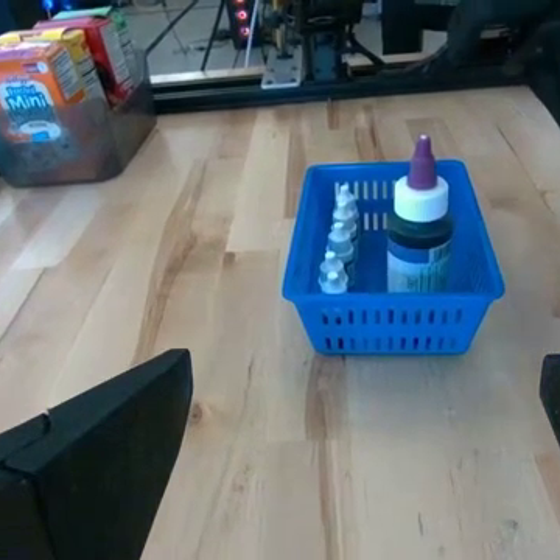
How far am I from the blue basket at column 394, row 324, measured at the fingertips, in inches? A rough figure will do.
6 inches

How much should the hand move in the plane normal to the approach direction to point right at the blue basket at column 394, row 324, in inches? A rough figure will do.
1 inch right, 2 inches down

